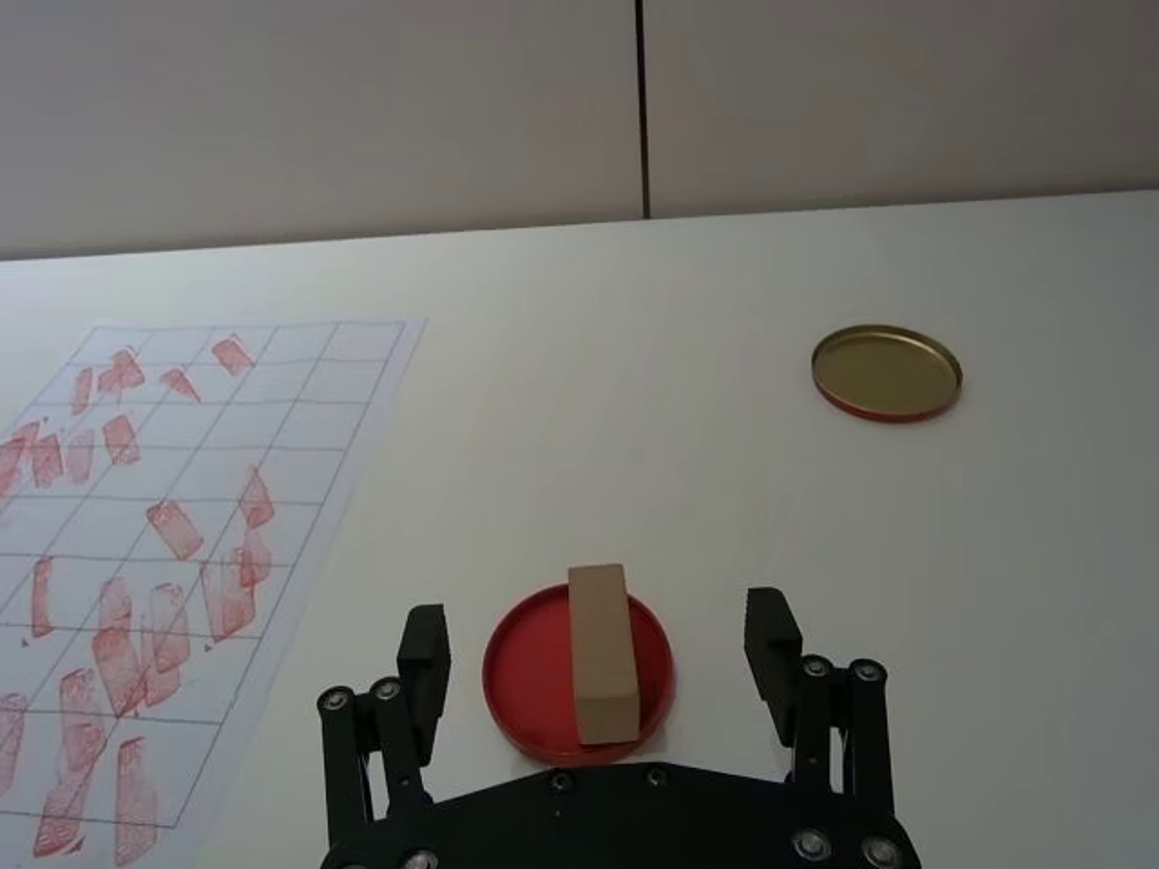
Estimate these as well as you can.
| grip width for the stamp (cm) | 2 |
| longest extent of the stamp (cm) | 5 |
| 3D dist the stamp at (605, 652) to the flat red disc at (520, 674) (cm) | 5 |
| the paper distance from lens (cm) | 35 |
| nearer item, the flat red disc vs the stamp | stamp |
